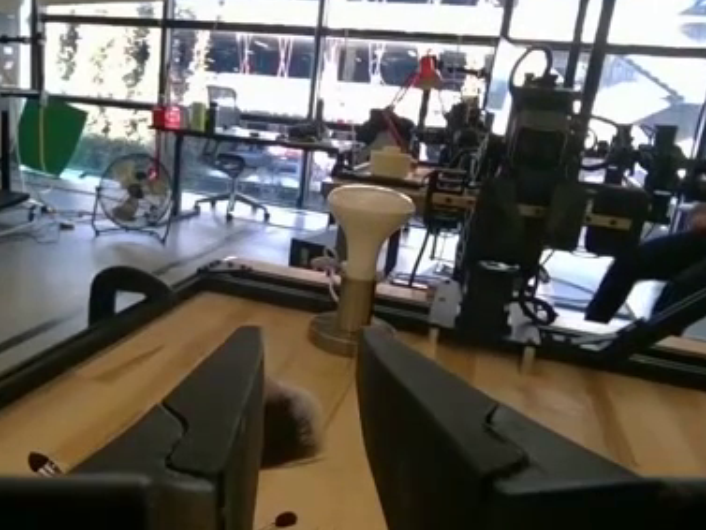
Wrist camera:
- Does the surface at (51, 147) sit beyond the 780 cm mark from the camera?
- no
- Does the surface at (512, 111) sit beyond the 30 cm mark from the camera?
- yes
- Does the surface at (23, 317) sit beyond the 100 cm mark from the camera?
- yes
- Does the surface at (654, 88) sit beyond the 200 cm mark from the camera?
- yes
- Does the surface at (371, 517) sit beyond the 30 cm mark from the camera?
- yes
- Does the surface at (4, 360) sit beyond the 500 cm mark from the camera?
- no
